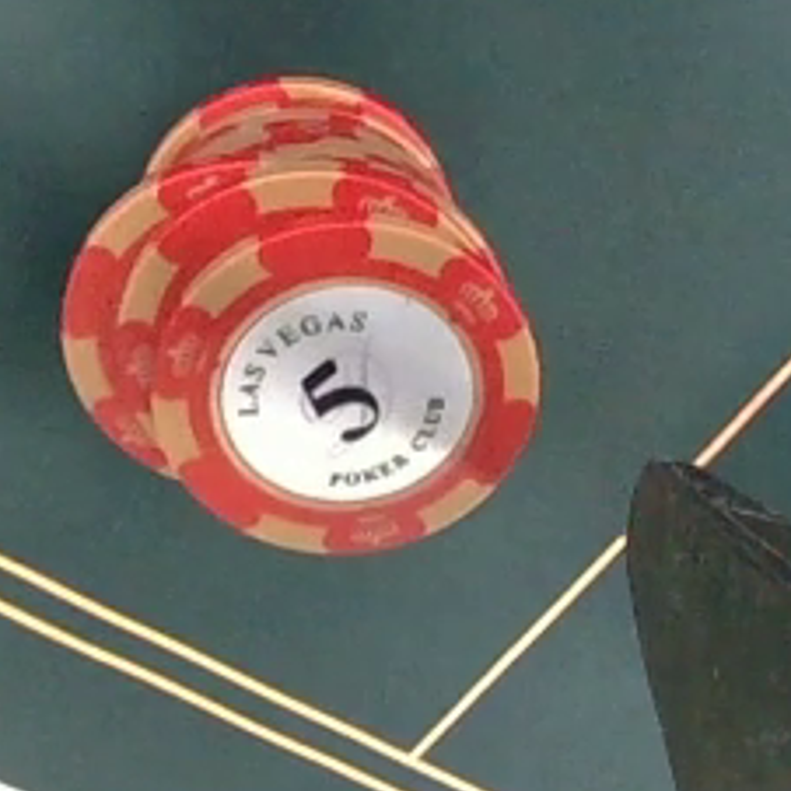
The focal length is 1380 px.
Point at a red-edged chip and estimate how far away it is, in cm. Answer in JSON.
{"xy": [348, 362], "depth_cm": 13.9}
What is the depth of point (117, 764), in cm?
22.1
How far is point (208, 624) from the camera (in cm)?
20.7
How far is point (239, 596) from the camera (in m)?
0.205
